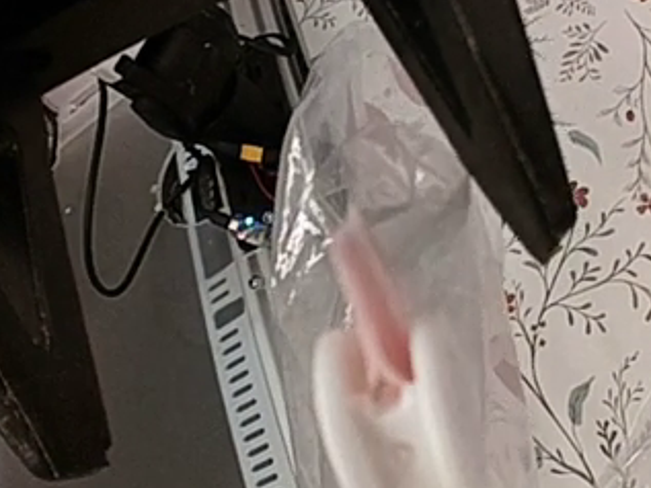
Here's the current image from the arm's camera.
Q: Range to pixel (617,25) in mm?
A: From where the picture was taken, pixel (617,25) is about 428 millimeters away.
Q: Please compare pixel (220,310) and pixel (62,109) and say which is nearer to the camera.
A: Checking pixel (220,310) against pixel (62,109), the one with less depth is pixel (220,310).
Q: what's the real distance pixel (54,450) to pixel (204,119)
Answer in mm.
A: The distance separating pixel (54,450) and pixel (204,119) is roughly 423 millimeters.
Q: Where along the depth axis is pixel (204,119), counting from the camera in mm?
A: From where the picture was taken, pixel (204,119) is about 481 millimeters away.
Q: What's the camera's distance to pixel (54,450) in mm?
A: Along the camera's viewing axis, pixel (54,450) is 76 millimeters out.
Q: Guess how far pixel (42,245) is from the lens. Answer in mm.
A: In camera coordinates, pixel (42,245) has a depth of 103 millimeters.
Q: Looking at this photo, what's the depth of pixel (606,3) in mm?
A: The photo places pixel (606,3) at a depth of 438 millimeters.
